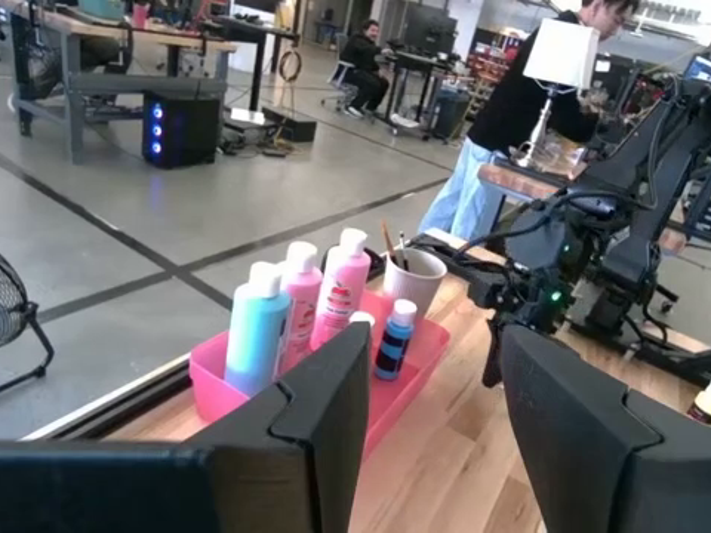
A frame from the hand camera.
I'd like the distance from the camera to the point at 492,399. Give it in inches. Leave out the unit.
23.3

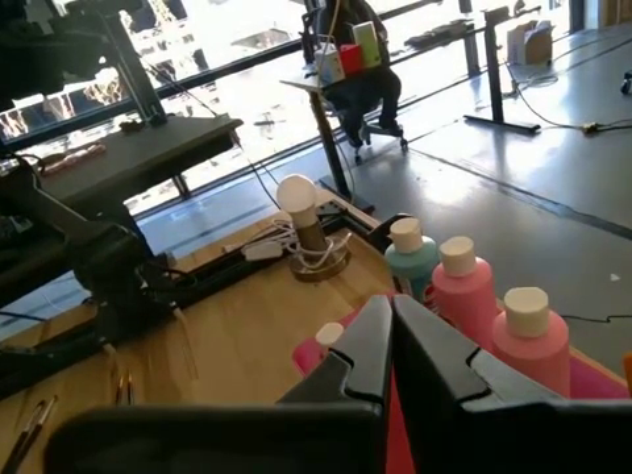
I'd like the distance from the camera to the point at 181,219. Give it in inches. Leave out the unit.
134.1

